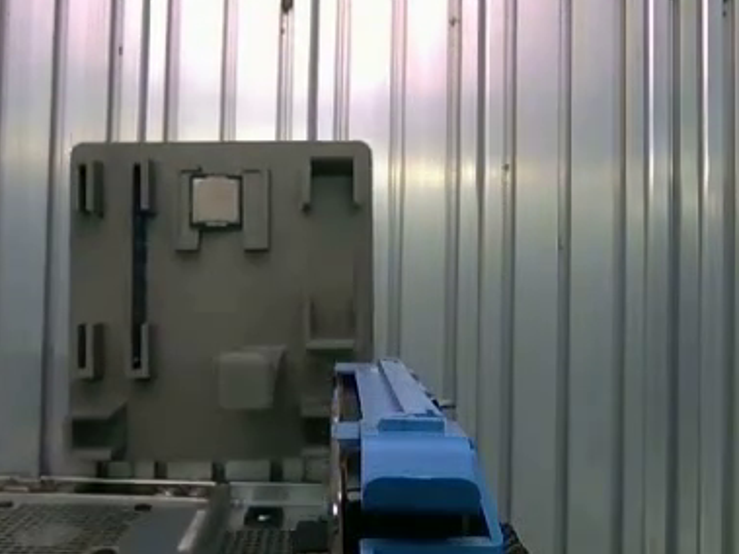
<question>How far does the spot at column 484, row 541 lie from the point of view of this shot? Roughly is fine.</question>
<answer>12 centimeters or so.</answer>
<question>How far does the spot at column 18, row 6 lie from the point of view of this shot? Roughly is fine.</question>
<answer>53 centimeters or so.</answer>
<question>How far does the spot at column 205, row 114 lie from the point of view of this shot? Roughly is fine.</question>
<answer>54 centimeters or so.</answer>
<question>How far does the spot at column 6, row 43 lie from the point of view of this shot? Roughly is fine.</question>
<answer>53 centimeters or so.</answer>
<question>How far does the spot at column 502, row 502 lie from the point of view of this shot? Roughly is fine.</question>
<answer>54 centimeters or so.</answer>
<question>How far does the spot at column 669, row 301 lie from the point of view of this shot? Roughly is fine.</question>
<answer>55 centimeters or so.</answer>
